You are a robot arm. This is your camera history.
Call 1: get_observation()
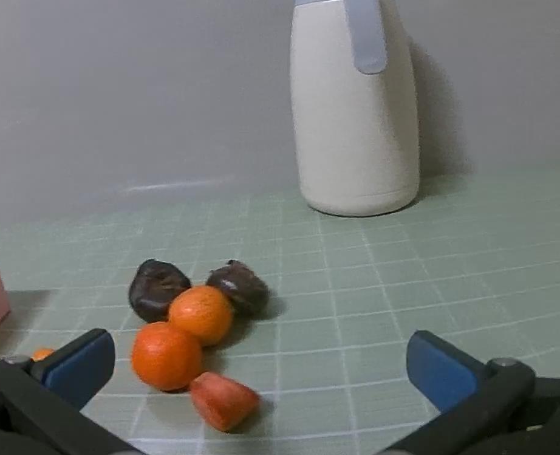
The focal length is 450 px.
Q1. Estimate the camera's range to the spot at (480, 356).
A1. The depth is 23.0 cm.

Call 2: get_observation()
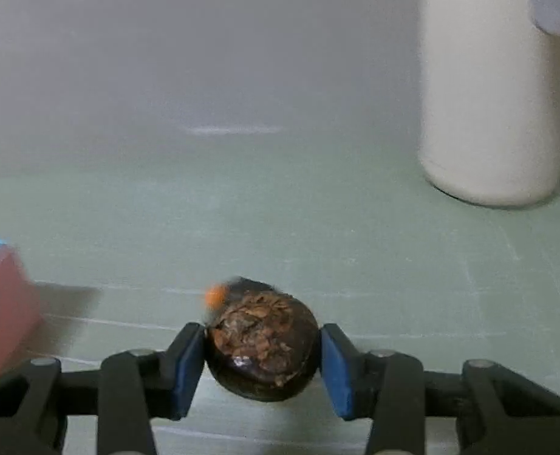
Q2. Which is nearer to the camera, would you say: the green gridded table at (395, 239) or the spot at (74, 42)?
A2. It looks like the green gridded table at (395, 239) is nearer.

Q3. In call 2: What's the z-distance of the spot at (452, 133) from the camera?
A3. Estimated at 31.5 cm.

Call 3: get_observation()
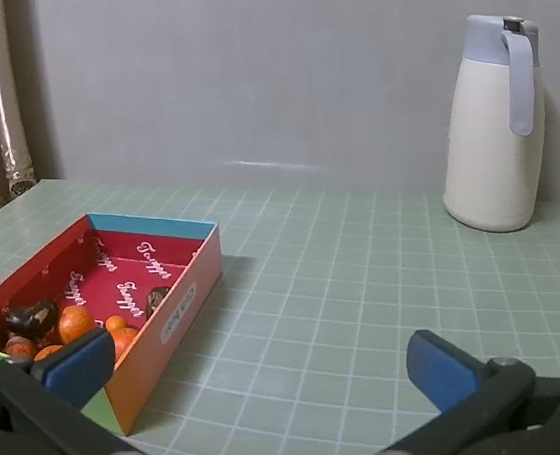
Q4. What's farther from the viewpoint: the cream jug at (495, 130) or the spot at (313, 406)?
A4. It's the cream jug at (495, 130).

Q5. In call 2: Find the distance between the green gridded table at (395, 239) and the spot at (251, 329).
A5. Roughly 19.9 cm.

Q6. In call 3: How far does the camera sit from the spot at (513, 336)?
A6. Its depth is about 36.0 cm.

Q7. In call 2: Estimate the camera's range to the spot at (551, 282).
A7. It's roughly 24.3 cm from the lens.

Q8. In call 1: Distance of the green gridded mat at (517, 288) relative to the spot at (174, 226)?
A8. ~33.8 cm

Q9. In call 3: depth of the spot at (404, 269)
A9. Maybe 47.4 cm.

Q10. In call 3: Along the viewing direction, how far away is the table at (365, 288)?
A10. I'd say 44.7 cm.

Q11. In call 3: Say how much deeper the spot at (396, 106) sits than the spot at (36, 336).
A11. I'd say 29.2 cm.

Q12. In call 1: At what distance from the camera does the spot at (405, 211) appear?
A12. Close to 44.1 cm.

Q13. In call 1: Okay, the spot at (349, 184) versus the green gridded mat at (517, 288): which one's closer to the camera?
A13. That's the green gridded mat at (517, 288).

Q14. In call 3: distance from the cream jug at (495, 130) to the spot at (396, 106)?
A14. 18.2 cm or so.

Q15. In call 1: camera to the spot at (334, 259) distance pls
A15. 36.6 cm or so.

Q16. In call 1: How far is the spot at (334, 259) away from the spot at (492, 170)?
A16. Estimated: 29.9 cm.

